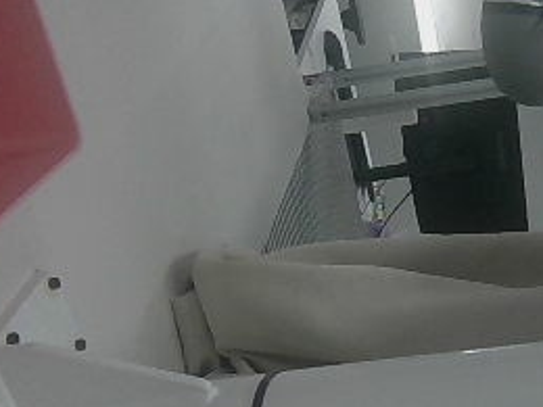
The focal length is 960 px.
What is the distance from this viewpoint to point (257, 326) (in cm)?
102.4

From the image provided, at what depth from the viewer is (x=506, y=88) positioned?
4.343 ft

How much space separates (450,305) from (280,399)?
393 millimetres

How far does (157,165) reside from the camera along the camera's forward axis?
42.86 inches

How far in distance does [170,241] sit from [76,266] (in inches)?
9.02

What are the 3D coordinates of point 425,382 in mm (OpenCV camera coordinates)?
(102, 121, 635)

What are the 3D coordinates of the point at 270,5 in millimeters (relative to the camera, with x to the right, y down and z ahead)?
(1, -337, 1699)

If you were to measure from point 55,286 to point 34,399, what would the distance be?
0.393ft

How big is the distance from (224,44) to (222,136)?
6.03 inches

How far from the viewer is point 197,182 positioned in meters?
1.208

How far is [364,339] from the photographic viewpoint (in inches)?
39.38

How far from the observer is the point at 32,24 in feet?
2.160

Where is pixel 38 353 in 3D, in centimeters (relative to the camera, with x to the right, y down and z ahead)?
(-16.1, 10.5, 69.3)

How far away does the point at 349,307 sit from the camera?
1009 millimetres

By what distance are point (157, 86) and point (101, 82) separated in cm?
14.7

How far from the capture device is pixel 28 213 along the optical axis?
2.656ft

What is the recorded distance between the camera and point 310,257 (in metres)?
1.102

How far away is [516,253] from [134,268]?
41.9 centimetres
